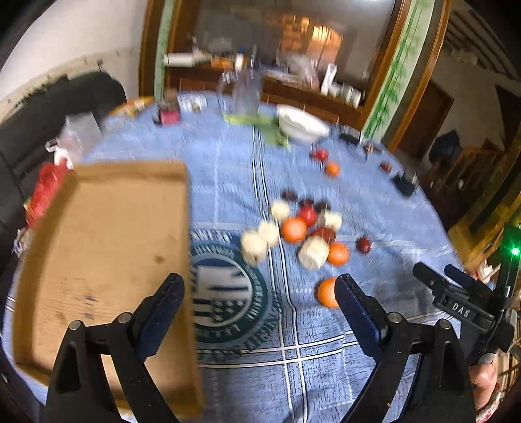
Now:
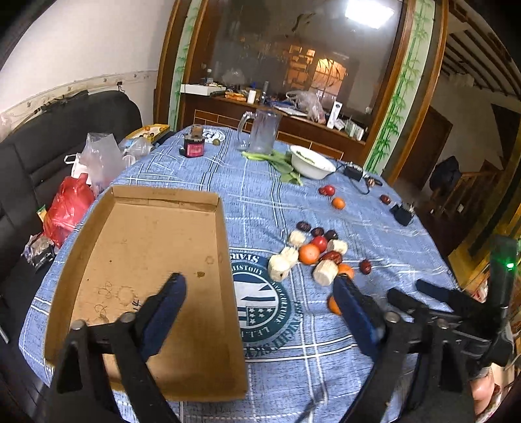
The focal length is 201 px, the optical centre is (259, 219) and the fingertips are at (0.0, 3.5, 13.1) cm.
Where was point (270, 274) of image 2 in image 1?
[244, 257]
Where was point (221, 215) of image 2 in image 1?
[187, 187]
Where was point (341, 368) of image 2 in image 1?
[328, 377]
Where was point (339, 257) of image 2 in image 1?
[331, 234]
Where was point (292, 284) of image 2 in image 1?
[271, 269]
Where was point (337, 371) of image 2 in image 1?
[323, 380]
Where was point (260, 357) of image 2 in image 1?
[228, 362]
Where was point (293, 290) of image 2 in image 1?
[272, 276]
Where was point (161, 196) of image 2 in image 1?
[124, 171]
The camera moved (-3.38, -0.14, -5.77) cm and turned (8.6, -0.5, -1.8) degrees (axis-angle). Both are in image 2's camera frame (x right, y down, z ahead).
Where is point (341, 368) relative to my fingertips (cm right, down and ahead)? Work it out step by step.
Match in image 1: (328, 377)
Lens distortion: large, but it has little effect on this depth
With the camera's turn undone = (328, 377) rotated by (-8.6, 0.5, 1.8) degrees = (334, 436)
Shift in y = 436 - 368 = 68 px
Pixels from centre = 436 - 219 = 217 px
Depth = (focal length × move down - pixels from centre × move ahead) / shift = (201 × (-0.14) - 217 × (-5.77)) / 68 = (-28.14 - (-1252.09)) / 68 = 1223.95 / 68 = 18.0 cm
Right of the camera ≈ 10.1 cm
Down from the camera ≈ 18.4 cm
From the fingertips = (right, down, depth) - fingertips = (10.1, 18.4, 18.0) - (0.0, 3.5, 13.1) = (10.1, 14.9, 4.9) cm
Between the fingers? no
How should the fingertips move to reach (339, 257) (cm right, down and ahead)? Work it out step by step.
Match in image 1: (331, 234)
Lens distortion: too large to triangulate
Depth by eye ≈ 31.5 cm
Right of the camera ≈ 13.4 cm
Down from the camera ≈ 6.5 cm
From the fingertips = (right, down, depth) - fingertips = (13.4, 6.5, 31.5) - (0.0, 3.5, 13.1) = (13.4, 3.0, 18.4) cm
Between the fingers? no
